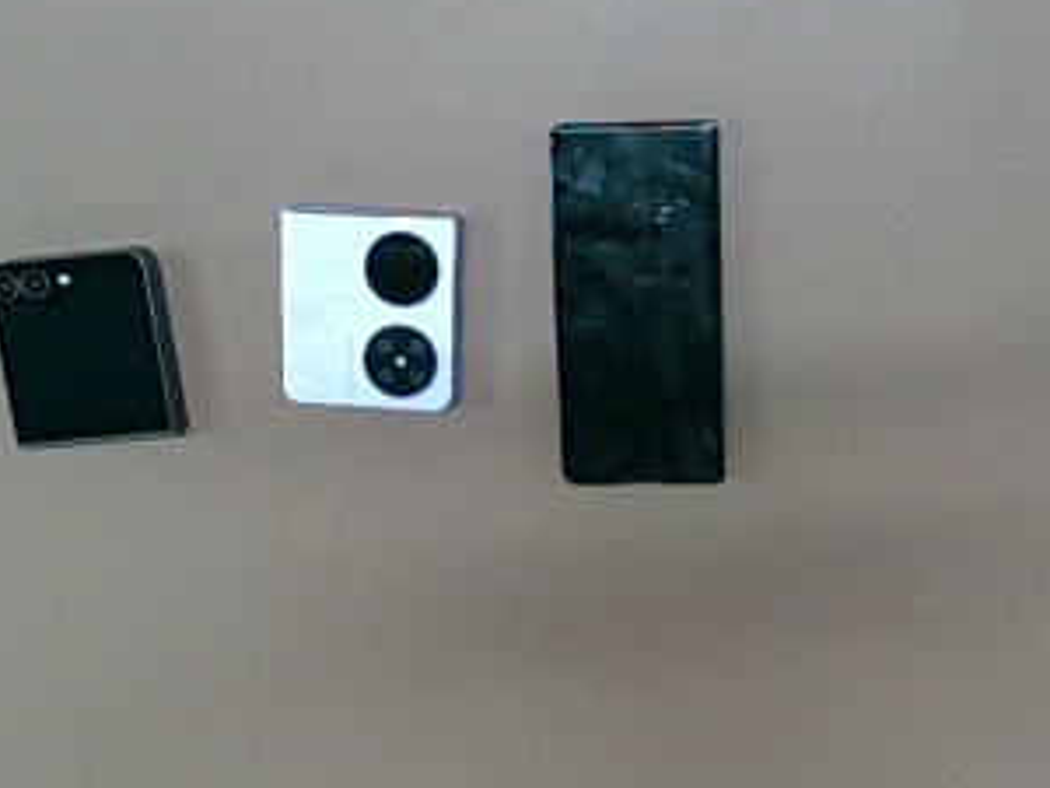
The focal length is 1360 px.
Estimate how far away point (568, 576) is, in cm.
62.1
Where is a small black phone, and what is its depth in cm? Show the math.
Position in the image: (635, 187)
Endpoints: (634, 125), (641, 482)
Apparent span = sqrt((641 - 634)**2 + (482 - 125)**2) = 357 px
Physical span ~ 15.3 cm
Distance from the camera = focal length * physical span / apparent span = 1360 * 15.3 / 357 = 58.3 cm
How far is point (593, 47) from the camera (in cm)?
56.8
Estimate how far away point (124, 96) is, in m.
0.575
